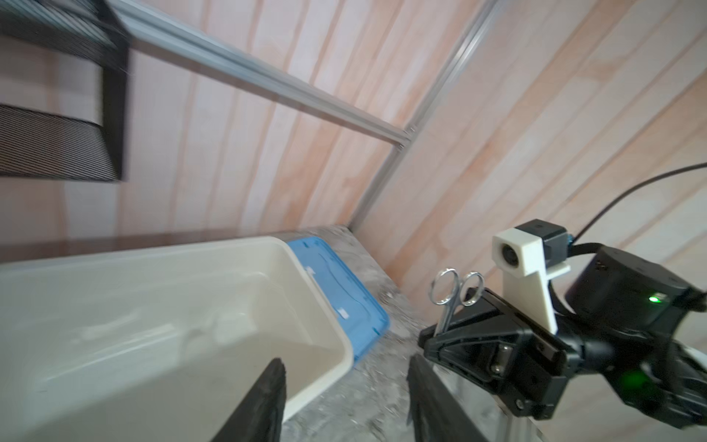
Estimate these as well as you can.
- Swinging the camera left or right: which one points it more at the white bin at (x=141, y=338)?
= left
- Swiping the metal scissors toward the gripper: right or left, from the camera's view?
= left
